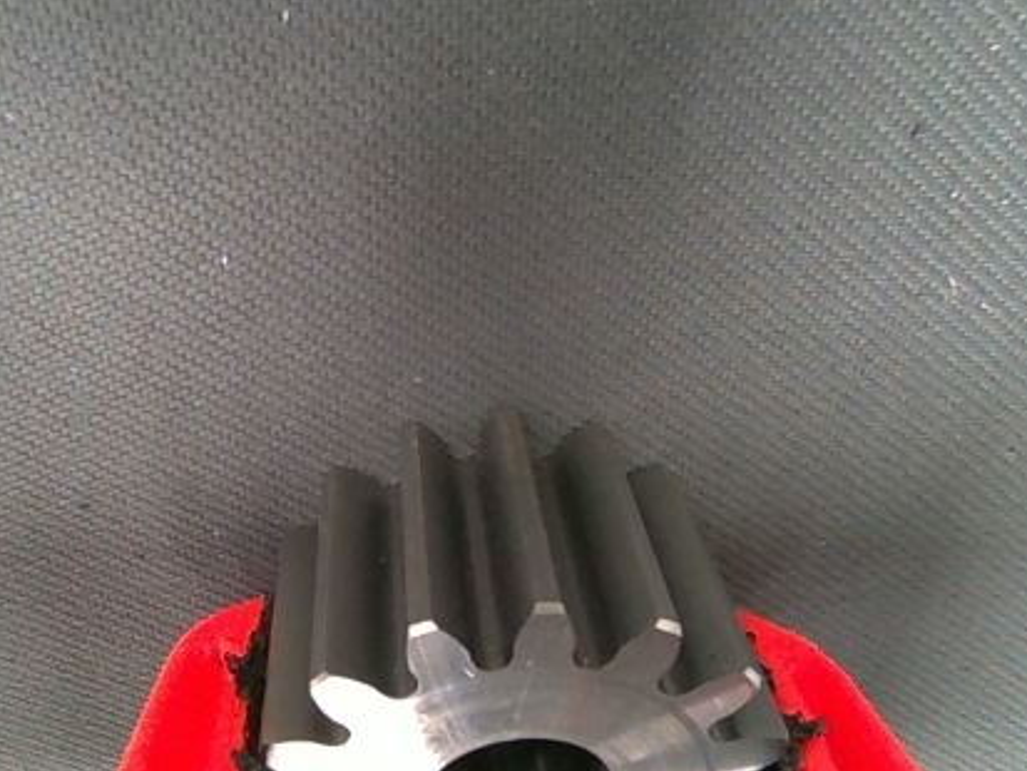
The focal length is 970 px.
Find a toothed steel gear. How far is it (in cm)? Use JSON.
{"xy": [523, 712], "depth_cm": 7.0}
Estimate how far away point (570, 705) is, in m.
0.070
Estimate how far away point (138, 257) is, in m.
0.077
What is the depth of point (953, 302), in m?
0.082
